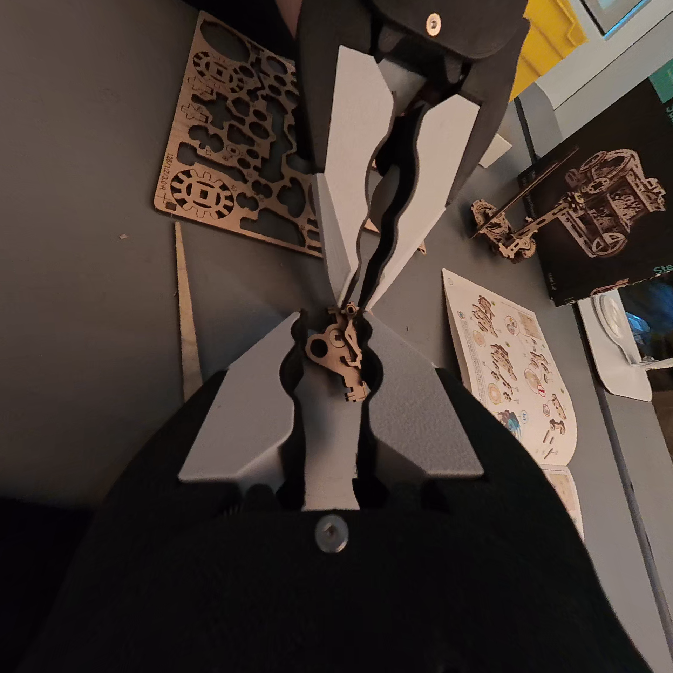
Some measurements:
When point (297, 36) and point (634, 51) are compared by camera distance, the farther is point (634, 51).
Of point (339, 443) and point (251, 519), the more distant from the viewpoint is point (339, 443).
Along the camera's viewing axis, point (274, 362) is 0.097 m out.
From where the picture was taken, point (19, 480) is about 0.092 m away.
